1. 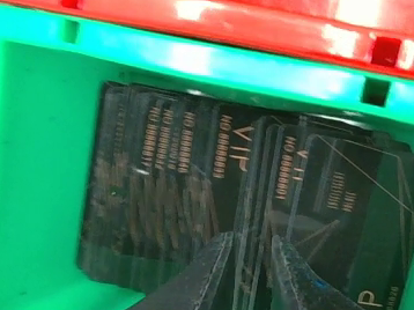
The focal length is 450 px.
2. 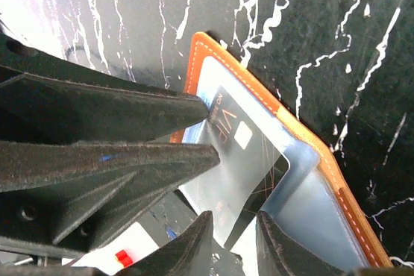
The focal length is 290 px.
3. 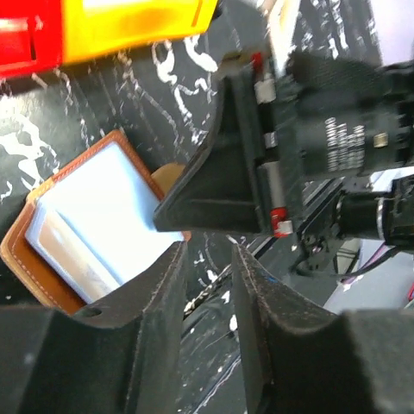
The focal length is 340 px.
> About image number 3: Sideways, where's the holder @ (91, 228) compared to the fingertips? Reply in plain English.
Probably 0.076 metres to the left.
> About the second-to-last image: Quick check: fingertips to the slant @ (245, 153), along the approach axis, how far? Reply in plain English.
Something like 0.016 metres.
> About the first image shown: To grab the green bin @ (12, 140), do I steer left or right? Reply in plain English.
Left for the green bin @ (12, 140).
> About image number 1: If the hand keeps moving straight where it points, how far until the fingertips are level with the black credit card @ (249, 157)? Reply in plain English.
Something like 0.043 metres.
